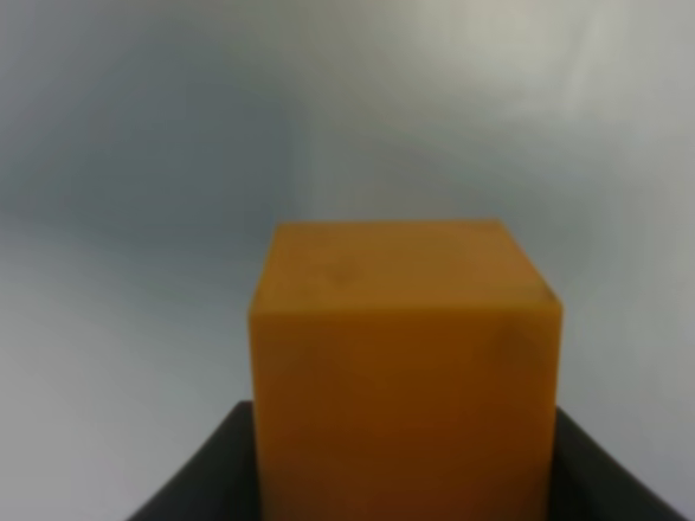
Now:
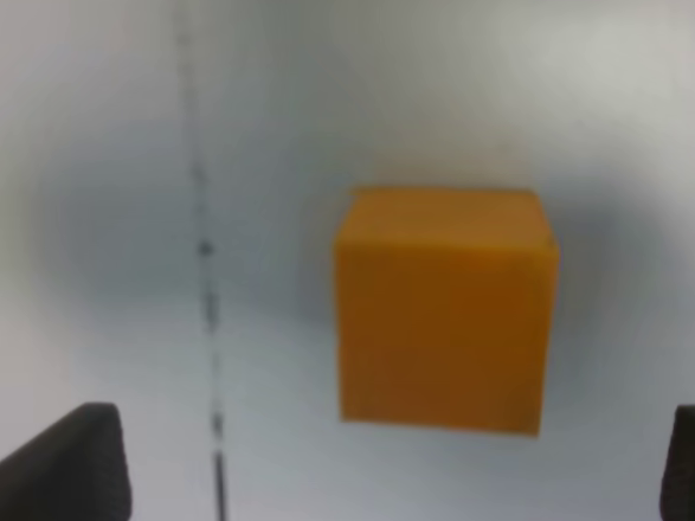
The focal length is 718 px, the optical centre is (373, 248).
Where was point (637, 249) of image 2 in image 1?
out of view
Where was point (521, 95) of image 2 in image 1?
out of view
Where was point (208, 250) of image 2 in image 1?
out of view
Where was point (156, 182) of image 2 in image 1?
out of view
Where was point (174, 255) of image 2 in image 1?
out of view
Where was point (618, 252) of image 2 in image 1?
out of view
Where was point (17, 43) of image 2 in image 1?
out of view
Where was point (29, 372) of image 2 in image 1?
out of view
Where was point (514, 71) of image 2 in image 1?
out of view
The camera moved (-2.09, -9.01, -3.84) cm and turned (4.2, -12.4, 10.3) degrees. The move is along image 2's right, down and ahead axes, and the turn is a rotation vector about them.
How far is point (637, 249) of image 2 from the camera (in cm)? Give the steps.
Match in image 1: out of view, so can't triangulate
Depth ≈ 17.7 cm
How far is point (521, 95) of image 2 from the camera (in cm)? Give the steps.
Match in image 1: out of view, so can't triangulate
Depth ≈ 16.5 cm
